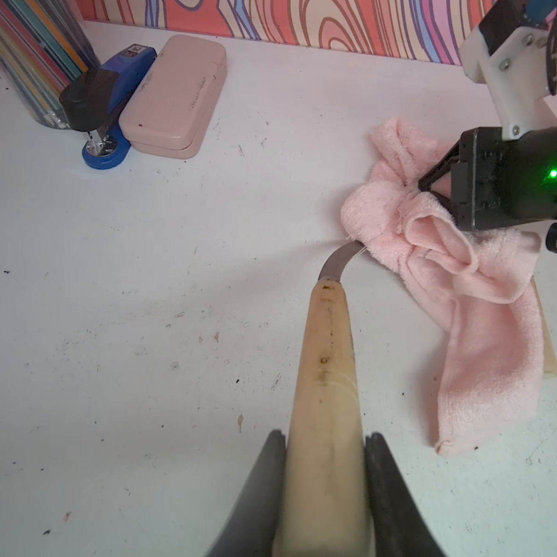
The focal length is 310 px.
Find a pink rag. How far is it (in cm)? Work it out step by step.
Position in the image: (464, 273)
Opposite edges: (394, 118), (519, 421)
Apparent size = √((519 − 394)² + (421 − 118)²) = 328 px
True size ≈ 29.0 cm
Distance from the camera = focal length × true size / apparent size = 310 × 29.0 / 328 = 27.4 cm
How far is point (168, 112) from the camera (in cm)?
31.1
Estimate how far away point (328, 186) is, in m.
0.335
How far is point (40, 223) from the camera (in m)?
0.272
